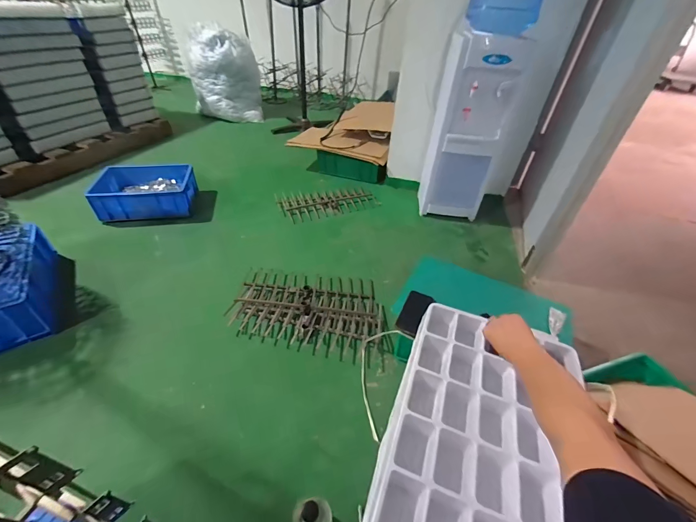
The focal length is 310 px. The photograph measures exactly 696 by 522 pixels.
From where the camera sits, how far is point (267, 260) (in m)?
1.28

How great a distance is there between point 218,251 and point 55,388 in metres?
0.69

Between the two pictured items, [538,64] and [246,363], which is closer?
[246,363]

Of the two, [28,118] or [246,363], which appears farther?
[28,118]

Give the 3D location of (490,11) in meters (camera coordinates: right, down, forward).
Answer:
(0.477, -0.835, 1.040)

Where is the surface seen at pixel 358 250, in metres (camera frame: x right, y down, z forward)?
(0.048, -0.047, 1.407)

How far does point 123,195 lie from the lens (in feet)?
4.46

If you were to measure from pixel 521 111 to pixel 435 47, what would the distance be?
46.6 centimetres

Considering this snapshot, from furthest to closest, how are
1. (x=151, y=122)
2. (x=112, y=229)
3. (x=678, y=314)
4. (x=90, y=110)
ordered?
1. (x=151, y=122)
2. (x=90, y=110)
3. (x=112, y=229)
4. (x=678, y=314)

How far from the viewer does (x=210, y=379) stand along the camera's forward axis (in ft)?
2.95

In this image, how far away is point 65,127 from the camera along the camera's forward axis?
5.384ft

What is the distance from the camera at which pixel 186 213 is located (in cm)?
145.8

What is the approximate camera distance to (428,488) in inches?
17.64

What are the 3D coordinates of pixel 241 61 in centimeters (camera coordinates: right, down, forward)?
(-74.8, -140.6, 218.5)

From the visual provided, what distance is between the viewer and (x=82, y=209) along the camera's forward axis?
1.41 meters

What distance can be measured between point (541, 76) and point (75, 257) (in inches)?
77.75

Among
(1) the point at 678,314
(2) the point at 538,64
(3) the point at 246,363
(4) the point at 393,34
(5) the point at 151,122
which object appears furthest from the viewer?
(4) the point at 393,34

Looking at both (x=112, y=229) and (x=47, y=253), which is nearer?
(x=47, y=253)

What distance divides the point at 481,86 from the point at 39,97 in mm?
2037

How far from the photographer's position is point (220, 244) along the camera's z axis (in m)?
1.43

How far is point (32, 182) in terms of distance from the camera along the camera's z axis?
1.41 m

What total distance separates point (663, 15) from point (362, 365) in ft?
4.03

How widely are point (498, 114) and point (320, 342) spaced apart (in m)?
1.07
